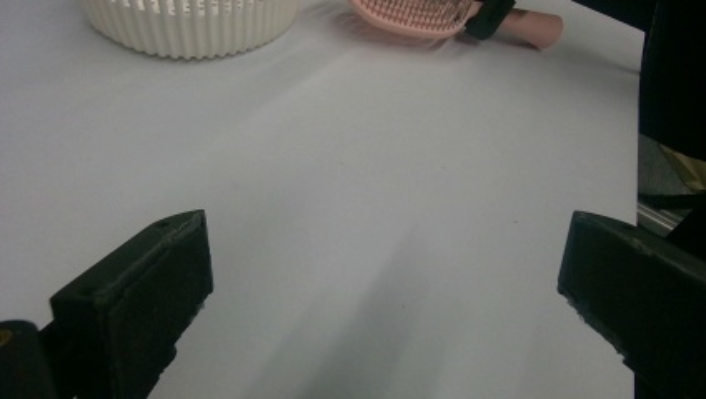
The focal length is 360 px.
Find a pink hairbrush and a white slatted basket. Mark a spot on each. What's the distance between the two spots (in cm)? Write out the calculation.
Pink hairbrush: pixel (420, 19), depth: about 29.3 cm
White slatted basket: pixel (187, 29), depth: about 21.3 cm
Offset across the image: about 16.0 cm
Depth offset = 29.3 - 21.3 = 8.0 cm
Straight-line distance = sqrt(offset across the image^2 + depth offset^2) = sqrt(16.0^2 + 8.0^2) = 17.9 cm
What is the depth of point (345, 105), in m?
0.241
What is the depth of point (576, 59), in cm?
36.0
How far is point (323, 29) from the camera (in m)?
0.295
